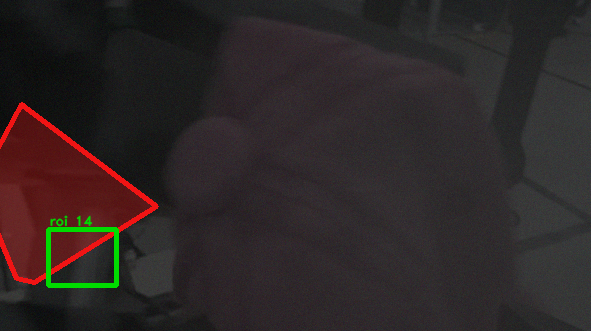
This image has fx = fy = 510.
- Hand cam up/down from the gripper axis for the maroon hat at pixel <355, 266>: up
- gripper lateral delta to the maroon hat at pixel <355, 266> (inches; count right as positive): -0.2
